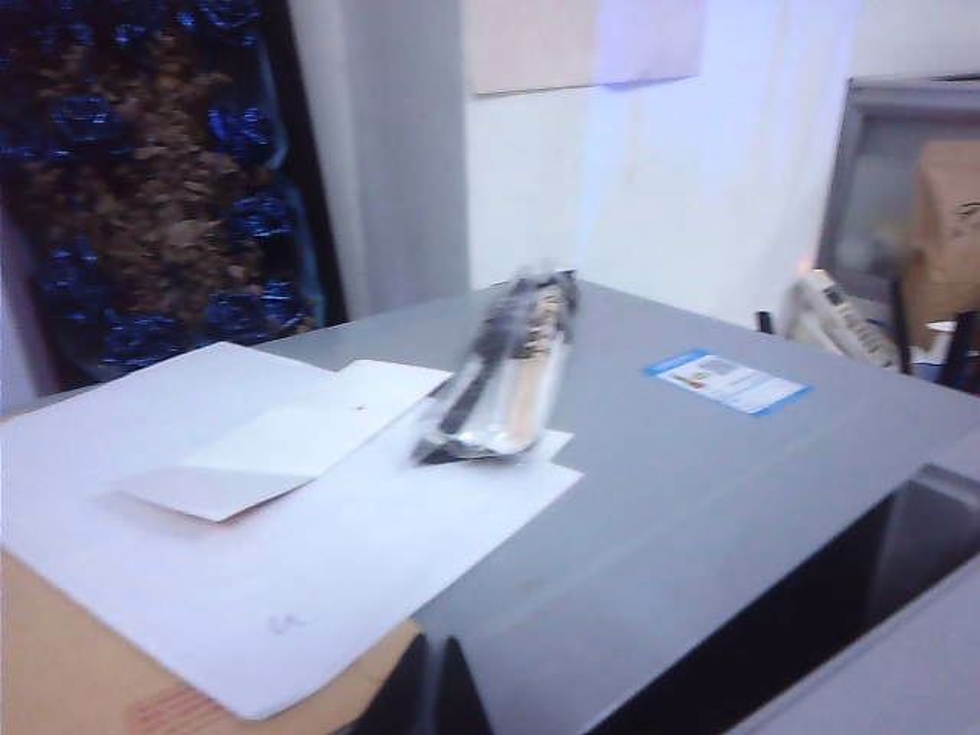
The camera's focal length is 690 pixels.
1. How far must the arm move sideways so the gripper is aligned with the plastic-wrapped packet?
right by 0.003 m
